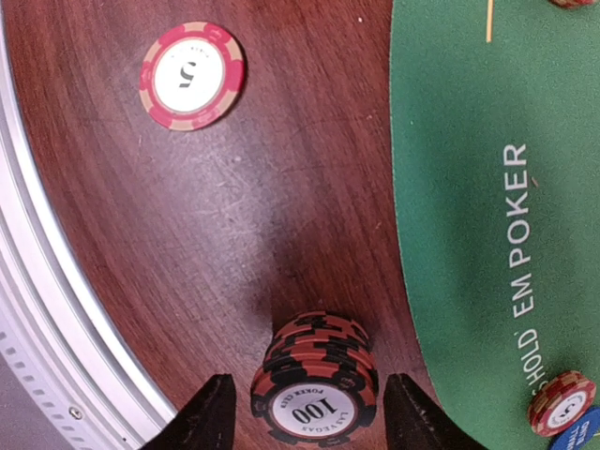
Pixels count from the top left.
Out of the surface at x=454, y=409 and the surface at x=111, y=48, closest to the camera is the surface at x=111, y=48.
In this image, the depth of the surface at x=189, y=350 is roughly 12.4cm.
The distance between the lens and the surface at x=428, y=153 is 9.8cm.
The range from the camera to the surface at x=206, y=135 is 10.3cm.
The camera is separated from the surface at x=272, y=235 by 11.0cm.
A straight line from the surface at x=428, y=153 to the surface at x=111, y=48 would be 12.6cm long.
